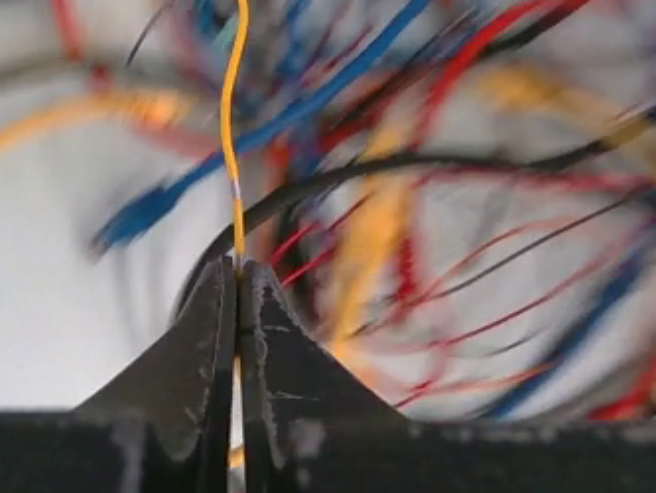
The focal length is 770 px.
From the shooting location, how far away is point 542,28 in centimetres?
36.7

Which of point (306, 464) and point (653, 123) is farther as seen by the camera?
point (653, 123)

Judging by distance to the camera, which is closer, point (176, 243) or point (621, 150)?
point (176, 243)

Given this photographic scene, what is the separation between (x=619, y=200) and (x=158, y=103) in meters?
0.241

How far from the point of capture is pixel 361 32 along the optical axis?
0.334 metres

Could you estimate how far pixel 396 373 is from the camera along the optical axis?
14.41 inches

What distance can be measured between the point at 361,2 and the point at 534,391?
0.674 feet

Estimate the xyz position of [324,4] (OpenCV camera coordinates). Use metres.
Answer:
(-0.002, -0.104, 0.326)

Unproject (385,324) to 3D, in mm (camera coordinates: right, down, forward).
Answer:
(25, 35, 359)

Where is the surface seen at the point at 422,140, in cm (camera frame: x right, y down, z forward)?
(3.9, -4.5, 33.1)

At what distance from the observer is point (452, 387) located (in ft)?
1.241

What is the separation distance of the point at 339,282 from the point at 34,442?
268mm

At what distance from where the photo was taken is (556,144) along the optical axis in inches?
15.09

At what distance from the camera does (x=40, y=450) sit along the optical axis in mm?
33

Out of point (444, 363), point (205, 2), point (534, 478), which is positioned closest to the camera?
point (534, 478)

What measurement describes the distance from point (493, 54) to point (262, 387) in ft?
0.987

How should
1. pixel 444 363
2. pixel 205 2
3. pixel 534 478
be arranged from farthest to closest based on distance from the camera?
pixel 444 363, pixel 205 2, pixel 534 478

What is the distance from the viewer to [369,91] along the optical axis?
33.3 centimetres

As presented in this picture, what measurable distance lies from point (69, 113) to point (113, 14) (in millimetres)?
46

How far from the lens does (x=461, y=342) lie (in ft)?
1.236

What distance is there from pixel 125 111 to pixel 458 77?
14.5cm

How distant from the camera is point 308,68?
321 mm

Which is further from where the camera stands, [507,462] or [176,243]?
[176,243]
